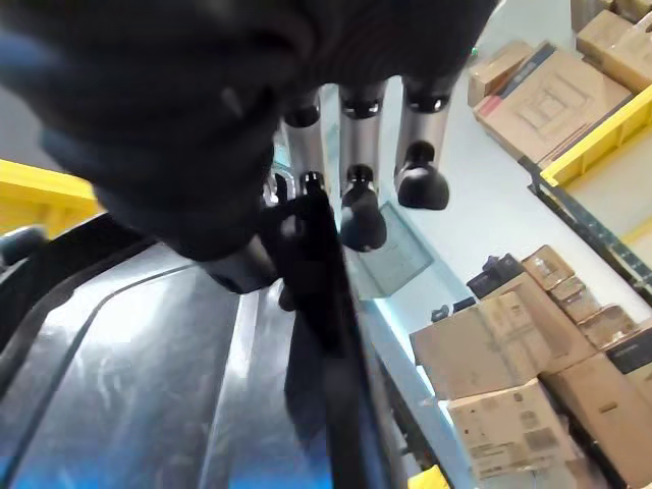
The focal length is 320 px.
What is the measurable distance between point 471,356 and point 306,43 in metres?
1.203

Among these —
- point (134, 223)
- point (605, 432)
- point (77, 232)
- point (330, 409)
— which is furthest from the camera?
point (605, 432)

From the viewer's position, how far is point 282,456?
0.472 ft

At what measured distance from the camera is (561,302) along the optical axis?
1210 millimetres

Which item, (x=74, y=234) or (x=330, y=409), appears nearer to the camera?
(x=330, y=409)

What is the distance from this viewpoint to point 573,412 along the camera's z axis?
108.8 centimetres

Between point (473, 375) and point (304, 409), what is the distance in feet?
3.641

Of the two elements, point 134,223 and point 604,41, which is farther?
point 604,41

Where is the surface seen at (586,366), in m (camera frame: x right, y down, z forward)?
(0.937, 0.365, 1.087)

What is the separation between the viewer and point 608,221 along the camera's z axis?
1.267 metres

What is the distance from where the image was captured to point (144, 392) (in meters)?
0.180

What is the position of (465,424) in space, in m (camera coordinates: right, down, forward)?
(0.496, 0.529, 1.031)

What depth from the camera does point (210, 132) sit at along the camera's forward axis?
6.7 centimetres

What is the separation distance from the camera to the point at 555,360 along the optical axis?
3.765 ft

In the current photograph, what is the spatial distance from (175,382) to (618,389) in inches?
55.44

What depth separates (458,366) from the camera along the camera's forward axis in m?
1.105

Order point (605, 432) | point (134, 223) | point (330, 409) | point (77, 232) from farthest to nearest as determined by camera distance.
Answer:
point (605, 432) → point (77, 232) → point (330, 409) → point (134, 223)

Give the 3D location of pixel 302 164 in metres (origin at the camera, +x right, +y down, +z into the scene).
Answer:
(-0.004, -0.055, 0.190)

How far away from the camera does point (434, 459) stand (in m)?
0.635

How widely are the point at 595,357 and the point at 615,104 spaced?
0.887m

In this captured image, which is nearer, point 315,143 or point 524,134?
point 315,143

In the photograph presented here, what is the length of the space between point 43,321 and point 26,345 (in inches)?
0.76

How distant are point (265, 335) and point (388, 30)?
0.146m
